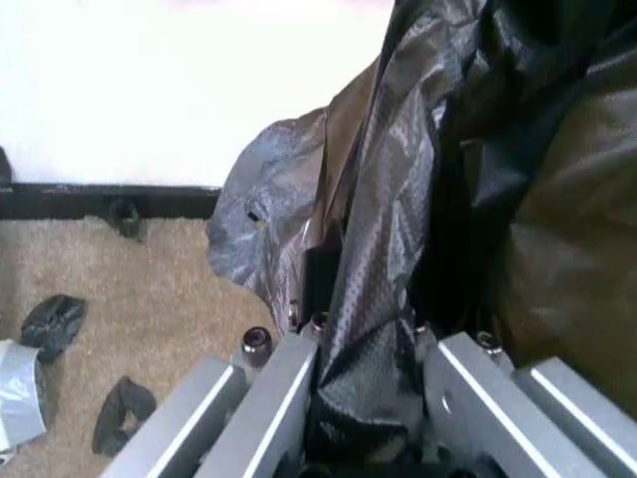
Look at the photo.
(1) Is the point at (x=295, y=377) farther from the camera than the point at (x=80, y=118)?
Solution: no
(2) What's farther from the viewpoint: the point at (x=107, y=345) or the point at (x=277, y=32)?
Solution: point at (x=107, y=345)
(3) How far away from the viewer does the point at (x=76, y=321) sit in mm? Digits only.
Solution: 418
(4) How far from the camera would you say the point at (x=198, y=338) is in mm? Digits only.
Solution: 444
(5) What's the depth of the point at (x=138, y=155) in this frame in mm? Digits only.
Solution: 416
